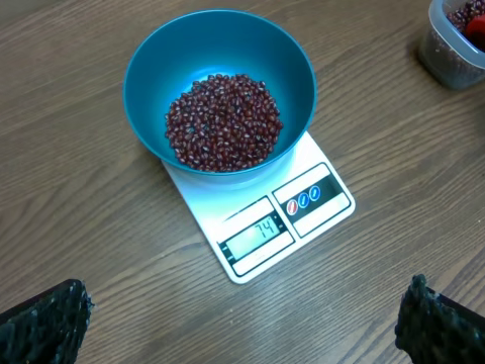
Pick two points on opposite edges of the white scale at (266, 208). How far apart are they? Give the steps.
True size ~ 15.0 cm
Edges: (200, 226), (323, 155)
Size in the image = sqrt((323 - 200)**2 + (226 - 155)**2) = 142 px
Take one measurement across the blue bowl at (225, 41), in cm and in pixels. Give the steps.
True size ~ 16.6 cm
Edges: (123, 92), (316, 92)
Size in the image = 316 - 123 = 193 px
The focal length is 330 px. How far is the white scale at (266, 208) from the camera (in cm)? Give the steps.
Distance = focal length * true size / size in the image = 330 * 15.0 / 142 = 34.9 cm
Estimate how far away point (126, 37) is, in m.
0.424
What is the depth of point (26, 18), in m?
0.429
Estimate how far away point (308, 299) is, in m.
0.326
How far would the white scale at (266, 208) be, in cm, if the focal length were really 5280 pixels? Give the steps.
Distance = focal length * true size / size in the image = 5280 * 15.0 / 142 = 557.7 cm
